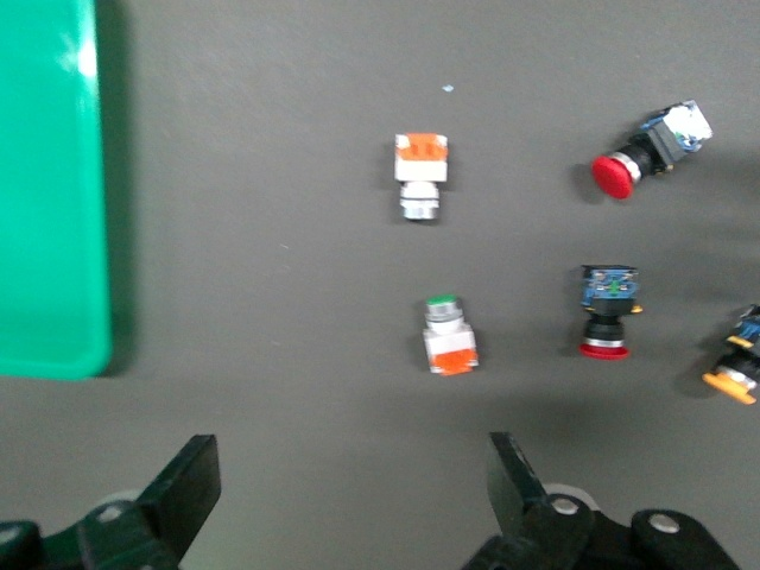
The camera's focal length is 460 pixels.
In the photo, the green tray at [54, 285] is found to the left of the gripper.
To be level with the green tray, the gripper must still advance 239 mm.
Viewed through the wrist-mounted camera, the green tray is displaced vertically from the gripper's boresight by 45 mm up.
